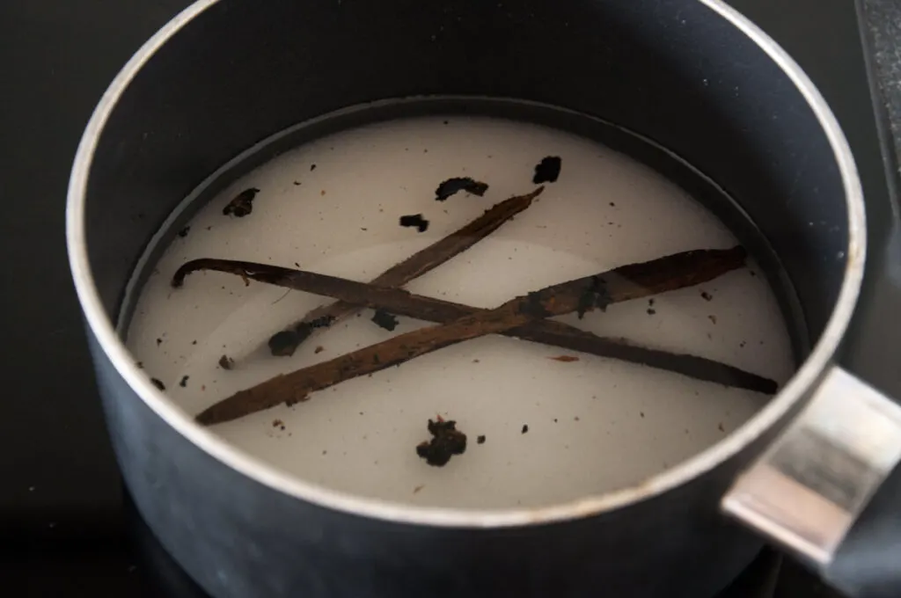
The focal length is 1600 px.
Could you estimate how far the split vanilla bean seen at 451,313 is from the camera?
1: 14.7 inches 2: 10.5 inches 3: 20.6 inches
1
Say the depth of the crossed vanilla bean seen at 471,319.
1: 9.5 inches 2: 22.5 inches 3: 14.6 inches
3
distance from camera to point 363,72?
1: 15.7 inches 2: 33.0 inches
1
